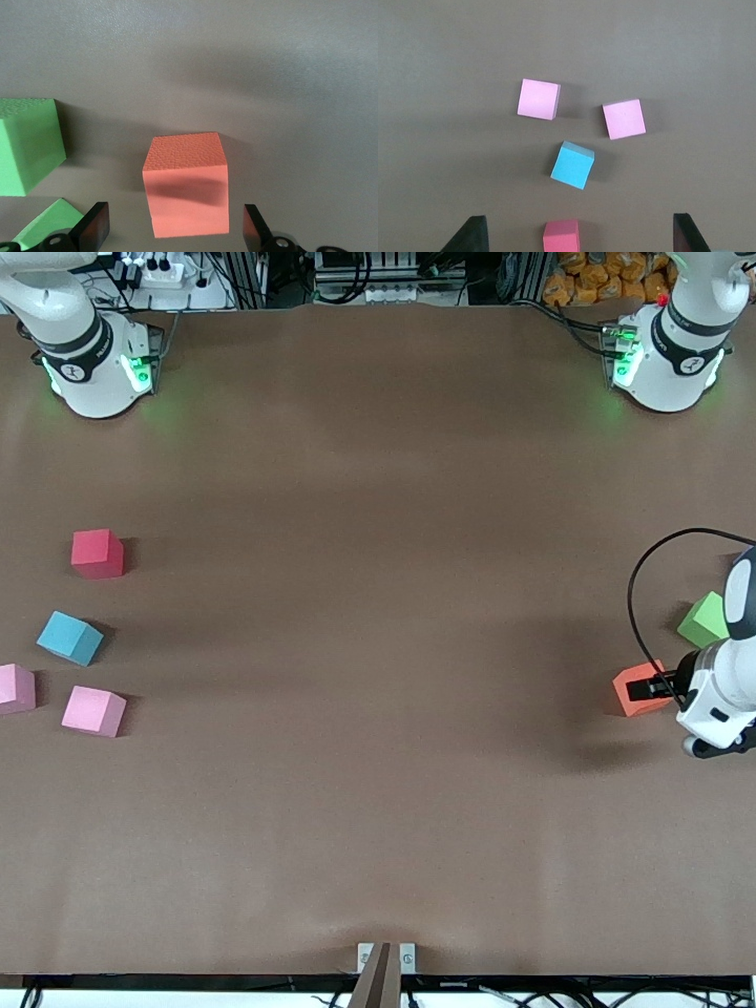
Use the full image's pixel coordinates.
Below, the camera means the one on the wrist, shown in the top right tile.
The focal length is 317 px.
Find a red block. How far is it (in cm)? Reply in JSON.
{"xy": [560, 243], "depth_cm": 54.9}
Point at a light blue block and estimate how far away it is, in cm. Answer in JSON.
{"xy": [572, 165], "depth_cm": 54.6}
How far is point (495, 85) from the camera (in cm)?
59.2
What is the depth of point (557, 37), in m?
0.58
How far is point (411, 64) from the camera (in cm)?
58.9
